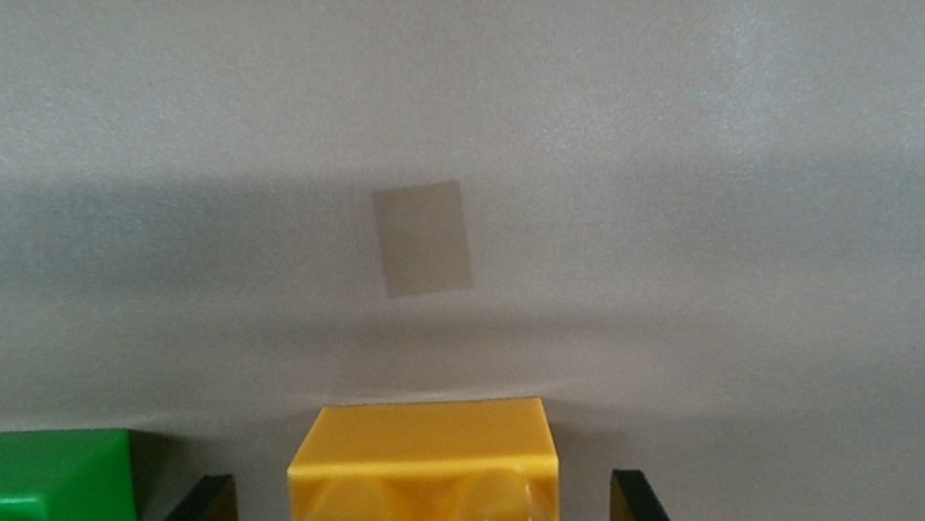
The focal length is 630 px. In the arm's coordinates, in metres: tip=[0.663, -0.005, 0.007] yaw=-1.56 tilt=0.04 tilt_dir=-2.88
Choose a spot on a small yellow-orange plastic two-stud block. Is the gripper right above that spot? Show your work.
Small yellow-orange plastic two-stud block: at (438, 492)
Where the gripper would land: (427, 484)
Gap right in the image ≈ 0.004 m
Gap up in the image ≈ 0.008 m
Image right, in the arm's axes = (cos(yaw), sin(yaw)) = (cos(-1.56), sin(-1.56)) = (0.011, -1.000)
Image up, in the arm's axes = (-sin(yaw), cos(yaw)) = (1.000, 0.011)
Move = gap right × image right + gap up × image up = 0.004 × (0.011, -1.000) + 0.008 × (1.000, 0.011) = (0.008, -0.004) m
Goal = tip + move = (0.663, -0.005) + (0.008, -0.004) = (0.671, -0.009) m
Length of the move = √(0.008² + (-0.004)²) = 0.009 m
Lined up (within 0.02 m)? 0.009 < 0.02, so yes
